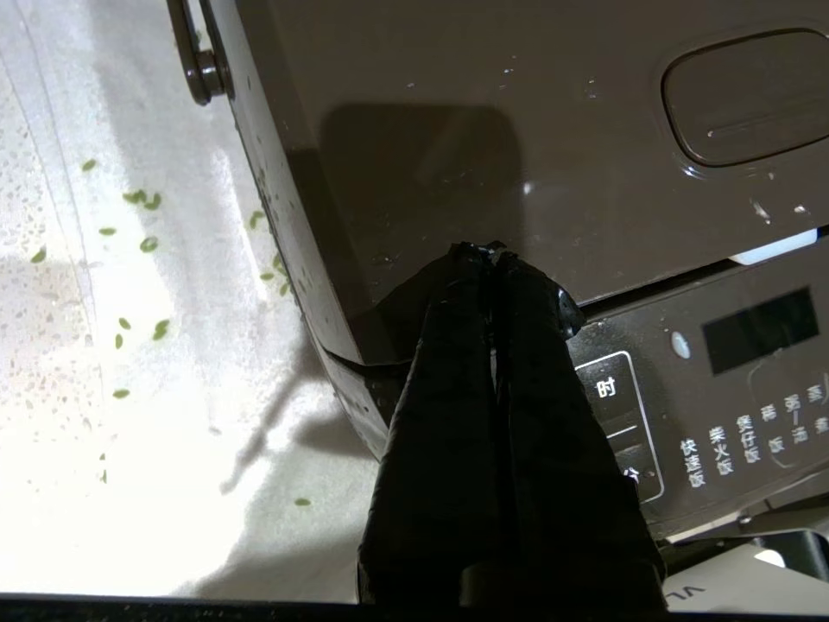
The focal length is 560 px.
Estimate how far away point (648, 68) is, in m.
0.14
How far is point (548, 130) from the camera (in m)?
0.14
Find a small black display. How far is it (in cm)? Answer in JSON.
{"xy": [760, 329], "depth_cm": 15.5}
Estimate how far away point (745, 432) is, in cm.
15.5
